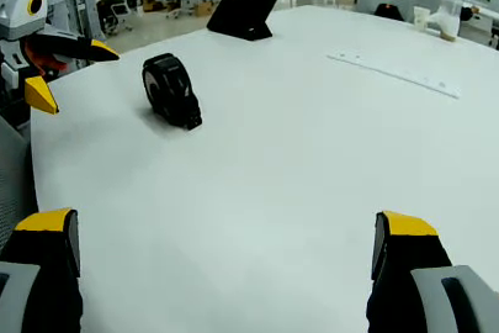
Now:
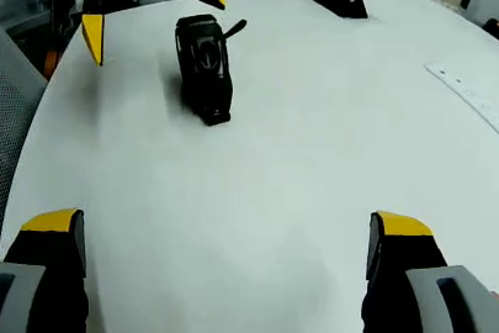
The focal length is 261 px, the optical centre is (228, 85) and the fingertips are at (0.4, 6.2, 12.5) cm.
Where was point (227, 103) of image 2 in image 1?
[198, 111]
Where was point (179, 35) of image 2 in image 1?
[149, 71]
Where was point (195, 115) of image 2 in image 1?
[174, 126]
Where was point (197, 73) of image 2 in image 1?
[173, 94]
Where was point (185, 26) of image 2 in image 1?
[152, 64]
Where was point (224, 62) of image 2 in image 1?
[188, 83]
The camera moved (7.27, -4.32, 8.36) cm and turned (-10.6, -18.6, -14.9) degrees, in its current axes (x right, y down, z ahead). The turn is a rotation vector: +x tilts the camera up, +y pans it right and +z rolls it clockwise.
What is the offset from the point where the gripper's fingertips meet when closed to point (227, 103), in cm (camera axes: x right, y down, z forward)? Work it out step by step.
Same point in image 1: (198, 111)
Lens distortion: small
With the camera's turn undone = (198, 111) rotated by (10.6, 18.6, 14.9) degrees = (284, 65)
Disparity in x = 284 − 227 = 57 px
Pixels from centre = 284 − 228 = 56 px
Depth = (focal length × move right − pixels from centre × move ahead) ÷ disparity = (261 × 7.27 − 56 × 8.36) ÷ 57 = (1897.47 − 468.16) ÷ 57 = 1429.31 ÷ 57 = 25.1 cm
Right of the camera = (x − centre x) × depth ÷ focal length = (227 − 228) × 25.1 ÷ 261 = -0.1 cm
Down from the camera = (y − centre y) × depth ÷ focal length = (103 − 85) × 25.1 ÷ 261 = 1.7 cm
From the fingertips = (right, down, depth) − fingertips = (-0.1, 1.7, 25.1) − (0.4, 6.2, 12.5) = (-0.5, -4.5, 12.6) cm
Would the fingertips close on that exact spot? no
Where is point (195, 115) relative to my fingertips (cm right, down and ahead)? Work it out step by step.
Same point in image 1: (174, 126)
Lens distortion: small
With the camera's turn undone = (174, 126) rotated by (10.6, 18.6, 14.9) degrees = (257, 73)
Disparity in x = 257 − 195 = 62 px
Pixels from centre = 257 − 228 = 29 px
Depth = (focal length × move right − pixels from centre × move ahead) ÷ disparity = (261 × 7.27 − 29 × 8.36) ÷ 62 = (1897.47 − 242.44) ÷ 62 = 1655.03 ÷ 62 = 26.7 cm
Right of the camera = (x − centre x) × depth ÷ focal length = (195 − 228) × 26.7 ÷ 261 = -3.4 cm
Down from the camera = (y − centre y) × depth ÷ focal length = (115 − 85) × 26.7 ÷ 261 = 3.1 cm
From the fingertips = (right, down, depth) − fingertips = (-3.4, 3.1, 26.7) − (0.4, 6.2, 12.5) = (-3.8, -3.1, 14.2) cm
Would the fingertips close on that exact spot? no
